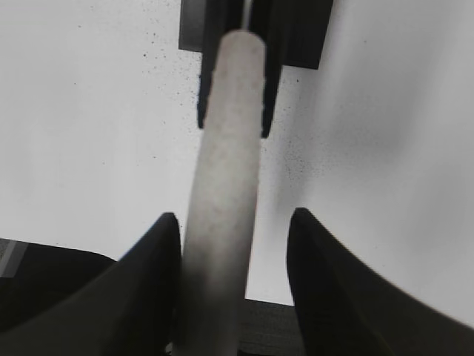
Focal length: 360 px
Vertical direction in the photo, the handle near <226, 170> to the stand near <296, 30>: up.
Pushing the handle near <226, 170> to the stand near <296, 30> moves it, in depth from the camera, farther
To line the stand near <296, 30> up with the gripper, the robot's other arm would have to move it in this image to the left.
